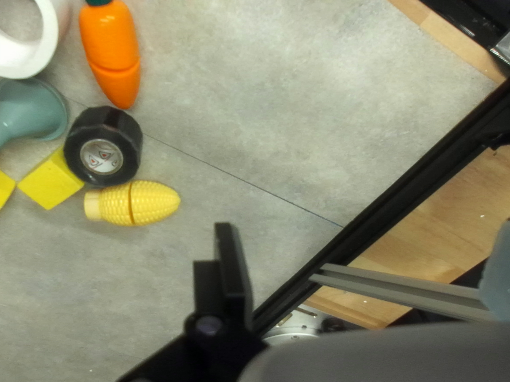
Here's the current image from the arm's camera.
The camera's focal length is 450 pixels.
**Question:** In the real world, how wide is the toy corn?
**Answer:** roughly 36 mm

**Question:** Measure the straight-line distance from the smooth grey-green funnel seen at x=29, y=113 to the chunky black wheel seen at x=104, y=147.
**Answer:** Just about 57 mm.

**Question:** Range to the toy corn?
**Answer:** Approximately 362 mm.

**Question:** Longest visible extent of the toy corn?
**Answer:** Roughly 78 mm at its longest.

